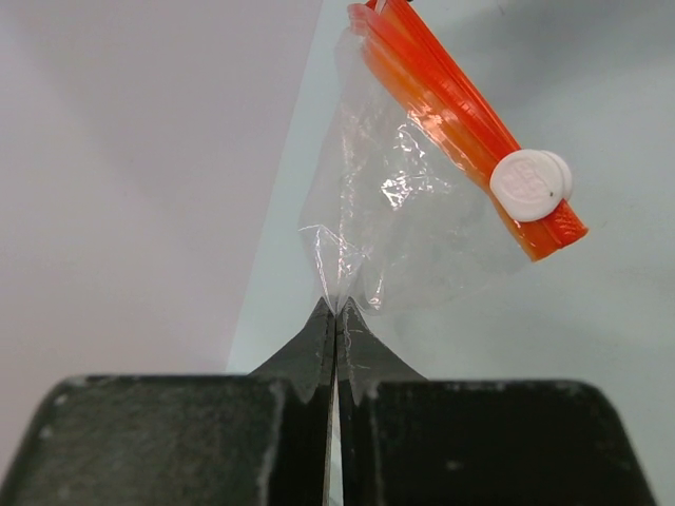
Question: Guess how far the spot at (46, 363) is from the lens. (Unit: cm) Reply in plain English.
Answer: 56cm.

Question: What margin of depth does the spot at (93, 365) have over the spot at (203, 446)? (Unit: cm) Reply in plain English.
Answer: 57cm more distance.

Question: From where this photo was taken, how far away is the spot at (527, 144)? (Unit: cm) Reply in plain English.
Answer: The depth is 35cm.

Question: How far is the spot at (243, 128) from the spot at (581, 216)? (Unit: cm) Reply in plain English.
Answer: I get 54cm.

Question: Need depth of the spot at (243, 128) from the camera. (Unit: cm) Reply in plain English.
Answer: 68cm, roughly.

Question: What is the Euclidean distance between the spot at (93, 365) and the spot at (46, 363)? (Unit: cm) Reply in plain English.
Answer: Roughly 6cm.

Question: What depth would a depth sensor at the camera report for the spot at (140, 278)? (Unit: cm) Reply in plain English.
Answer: It's about 62cm away.

